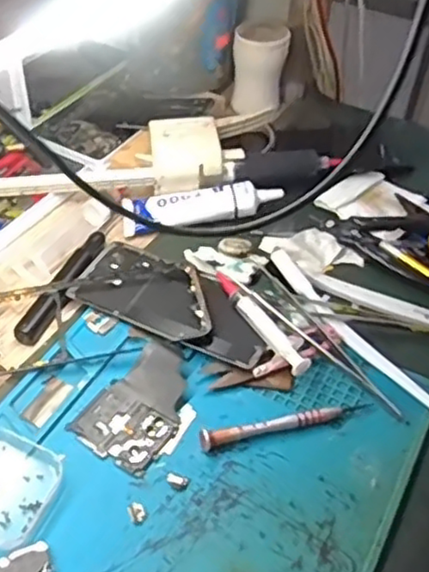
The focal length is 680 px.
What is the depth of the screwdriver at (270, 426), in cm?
43.6
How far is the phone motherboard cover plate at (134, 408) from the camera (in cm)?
44.4
